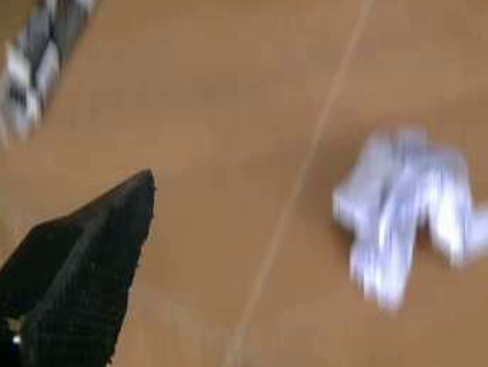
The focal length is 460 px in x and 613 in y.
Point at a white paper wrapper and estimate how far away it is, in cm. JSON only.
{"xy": [407, 182], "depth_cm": 38.2}
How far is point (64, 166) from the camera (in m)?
0.41
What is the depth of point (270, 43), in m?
0.54
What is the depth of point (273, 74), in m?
0.51
